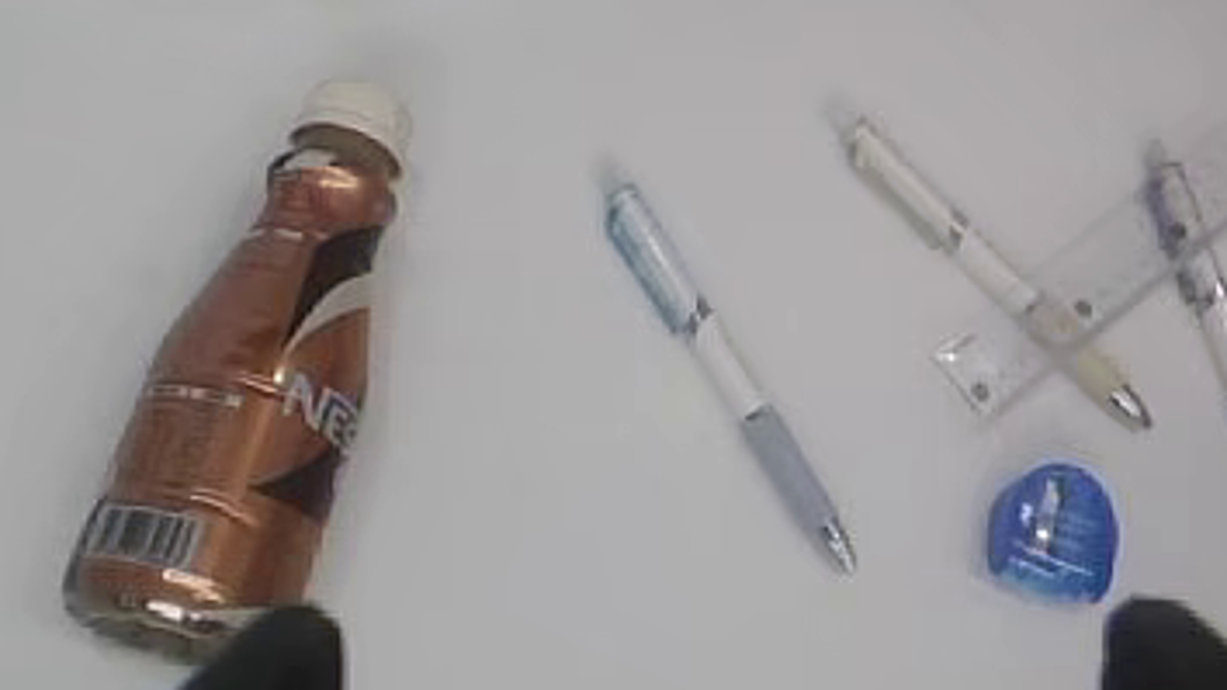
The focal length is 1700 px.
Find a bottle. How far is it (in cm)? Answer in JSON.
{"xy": [199, 539], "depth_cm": 41.8}
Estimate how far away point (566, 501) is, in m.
0.50
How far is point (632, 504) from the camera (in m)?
0.51
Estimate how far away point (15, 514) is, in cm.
46.5
